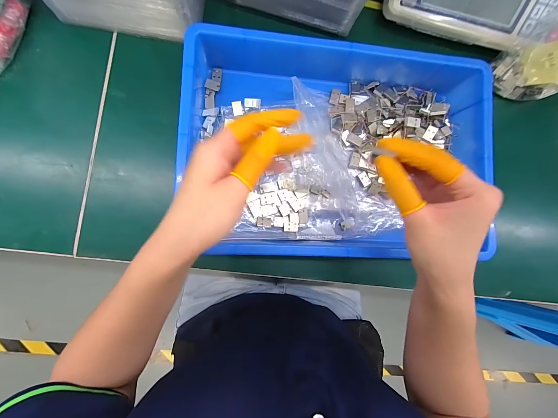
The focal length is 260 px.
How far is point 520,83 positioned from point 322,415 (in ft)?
1.61

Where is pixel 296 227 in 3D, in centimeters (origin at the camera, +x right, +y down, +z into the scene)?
(2.1, 2.3, 33.0)

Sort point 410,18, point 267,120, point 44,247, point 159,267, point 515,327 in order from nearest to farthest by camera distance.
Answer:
1. point 159,267
2. point 267,120
3. point 44,247
4. point 410,18
5. point 515,327

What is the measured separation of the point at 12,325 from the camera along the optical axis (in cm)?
119.9

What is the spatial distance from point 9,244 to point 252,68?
1.163 ft

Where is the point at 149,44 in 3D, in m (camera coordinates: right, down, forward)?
(-0.161, -0.205, 0.327)

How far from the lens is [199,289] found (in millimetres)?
486

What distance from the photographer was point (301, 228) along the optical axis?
34.0cm

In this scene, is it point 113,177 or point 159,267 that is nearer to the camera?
point 159,267

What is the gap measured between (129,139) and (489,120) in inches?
17.23

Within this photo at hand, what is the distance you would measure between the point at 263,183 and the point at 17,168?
0.937 ft

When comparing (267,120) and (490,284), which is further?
(490,284)

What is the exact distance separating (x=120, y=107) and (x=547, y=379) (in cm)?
189.0

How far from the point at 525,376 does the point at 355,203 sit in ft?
5.14

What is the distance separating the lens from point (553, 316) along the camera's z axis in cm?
85.4

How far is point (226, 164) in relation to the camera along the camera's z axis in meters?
0.19

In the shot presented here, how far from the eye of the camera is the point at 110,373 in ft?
0.82

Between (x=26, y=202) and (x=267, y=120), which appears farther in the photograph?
(x=26, y=202)

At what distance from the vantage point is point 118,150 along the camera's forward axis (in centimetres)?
31.9

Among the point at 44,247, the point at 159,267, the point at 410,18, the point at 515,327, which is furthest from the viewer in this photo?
the point at 515,327

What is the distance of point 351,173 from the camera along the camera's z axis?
350 mm

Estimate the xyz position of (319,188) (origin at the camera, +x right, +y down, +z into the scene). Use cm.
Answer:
(5.2, -2.6, 34.0)

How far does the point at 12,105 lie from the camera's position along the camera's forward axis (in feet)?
1.02
